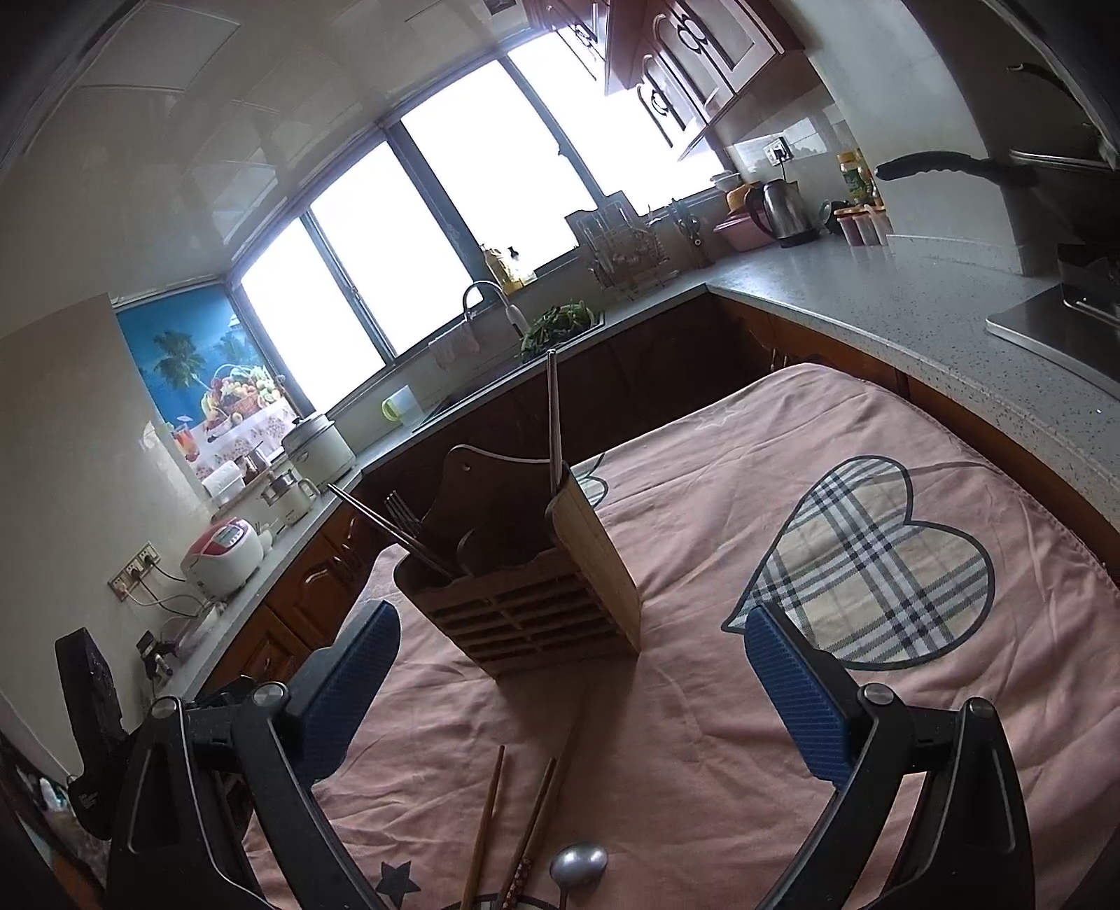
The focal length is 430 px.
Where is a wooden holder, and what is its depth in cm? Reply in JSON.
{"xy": [546, 592], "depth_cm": 28.2}
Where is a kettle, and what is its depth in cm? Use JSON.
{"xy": [791, 225], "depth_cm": 103.7}
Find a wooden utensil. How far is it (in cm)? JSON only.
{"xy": [491, 794], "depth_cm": 24.1}
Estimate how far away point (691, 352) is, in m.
1.26
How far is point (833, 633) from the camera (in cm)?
22.2
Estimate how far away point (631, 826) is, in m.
0.19
